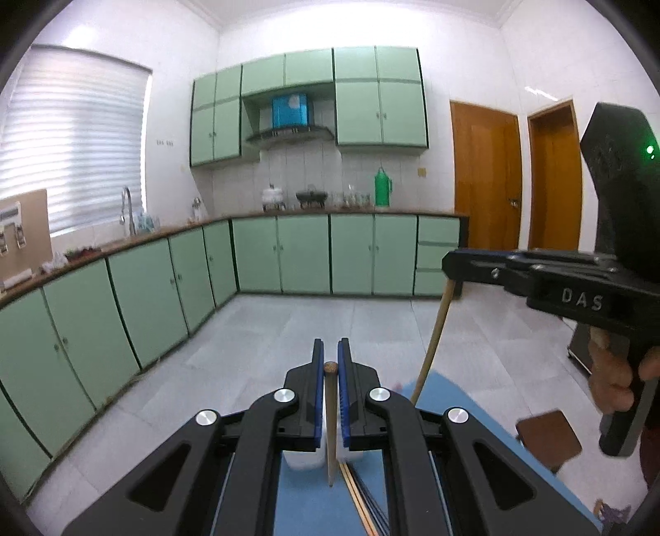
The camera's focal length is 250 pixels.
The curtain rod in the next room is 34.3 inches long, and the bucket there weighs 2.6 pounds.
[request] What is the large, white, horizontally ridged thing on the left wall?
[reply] It is a window covered by a blind.
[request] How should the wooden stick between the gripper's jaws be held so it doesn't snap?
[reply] Grip it gently but firmly
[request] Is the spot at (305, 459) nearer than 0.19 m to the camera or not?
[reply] no
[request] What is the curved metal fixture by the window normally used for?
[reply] Running water into the sink
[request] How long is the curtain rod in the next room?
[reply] 34.3 inches
